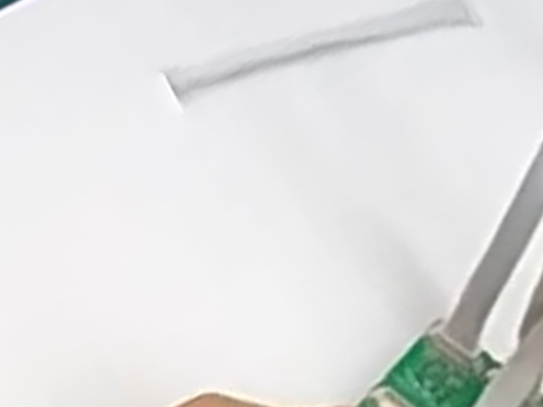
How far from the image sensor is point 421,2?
0.40 metres

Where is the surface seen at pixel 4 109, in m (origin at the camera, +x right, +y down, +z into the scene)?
(-0.072, -0.025, 0.375)

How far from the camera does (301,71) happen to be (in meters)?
0.39

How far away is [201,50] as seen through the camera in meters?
0.39

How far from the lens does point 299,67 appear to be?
0.39 meters

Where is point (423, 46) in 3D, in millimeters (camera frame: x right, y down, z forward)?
(42, -44, 398)

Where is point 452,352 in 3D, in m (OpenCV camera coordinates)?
(0.041, 0.034, 0.323)

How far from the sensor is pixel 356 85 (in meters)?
0.39

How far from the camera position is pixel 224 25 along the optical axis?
0.40 m

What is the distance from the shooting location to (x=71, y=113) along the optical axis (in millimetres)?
376

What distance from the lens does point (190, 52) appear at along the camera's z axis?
0.39m

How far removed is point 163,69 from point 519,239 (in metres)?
0.12

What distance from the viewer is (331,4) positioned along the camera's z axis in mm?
401
